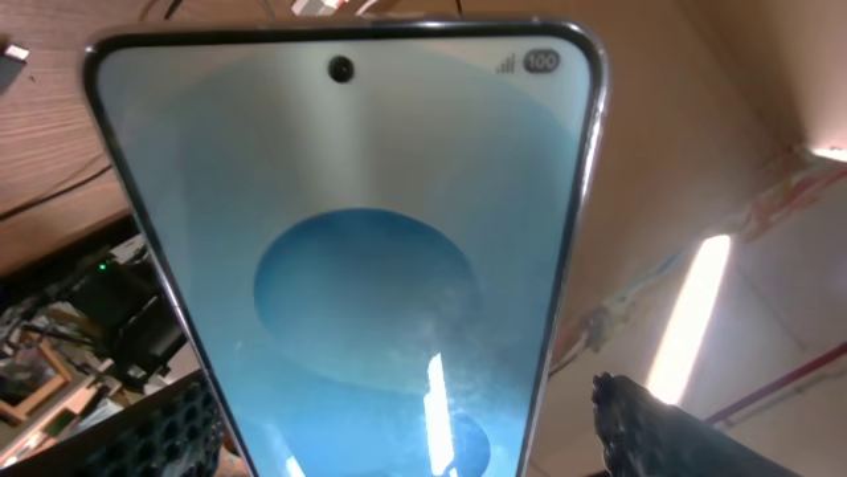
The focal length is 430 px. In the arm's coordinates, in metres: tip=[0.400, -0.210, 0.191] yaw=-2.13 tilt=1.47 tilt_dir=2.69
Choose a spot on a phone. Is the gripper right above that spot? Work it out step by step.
Phone: pixel (351, 158)
Where the gripper would land: (419, 391)
Error right in the picture ~ 0.031 m, ignoring height (the point only appears left of the landing spot because of the viewpoint)
Error up in the picture ~ 0.015 m
Picture right, in the arm's axes = (cos(yaw), sin(yaw)) = (cos(-2.13), sin(-2.13)) = (-0.531, -0.848)
Picture up, in the arm's axes = (-sin(yaw), cos(yaw)) = (0.848, -0.531)
Move = error right * picture right + error up * picture up = 0.031 * (-0.531, -0.848) + 0.015 * (0.848, -0.531) = (-0.004, -0.034) m
Goal = tip + move = (0.400, -0.210) + (-0.004, -0.034) = (0.396, -0.244) m
Length of the move = sqrt((-0.004)**2 + (-0.034)**2) = 0.034 m
Lined up (within 0.02 m)? 0.034 >= 0.02, so no
